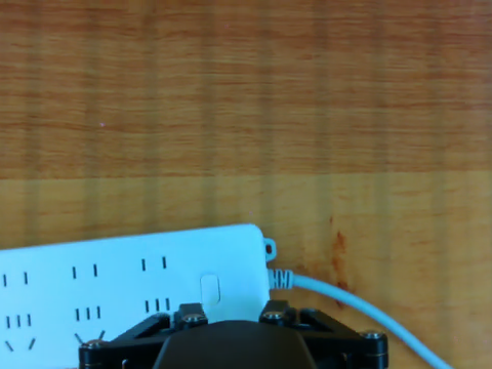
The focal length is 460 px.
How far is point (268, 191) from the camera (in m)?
0.32
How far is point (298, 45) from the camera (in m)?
0.33
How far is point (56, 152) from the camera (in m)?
0.32
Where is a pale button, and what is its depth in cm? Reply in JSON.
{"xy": [208, 290], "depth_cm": 28.8}
